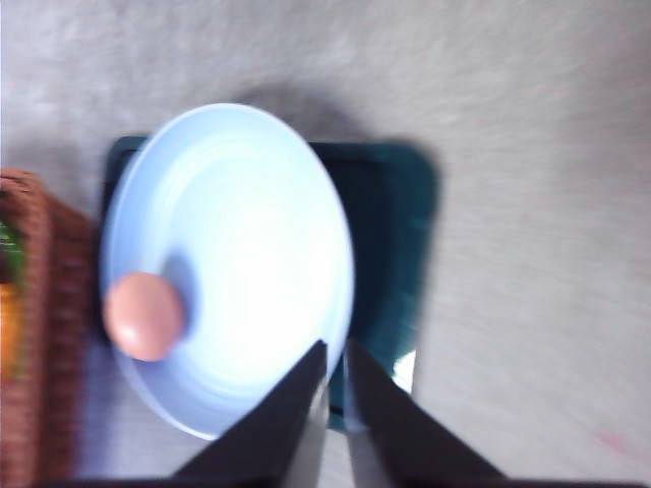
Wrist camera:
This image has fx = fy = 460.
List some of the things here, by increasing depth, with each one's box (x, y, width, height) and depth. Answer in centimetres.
1. dark green tray: [103, 136, 335, 293], 24.5 cm
2. white plate: [101, 104, 253, 335], 29.0 cm
3. brown egg: [104, 272, 80, 89], 29.1 cm
4. brown wicker basket: [0, 170, 96, 318], 33.5 cm

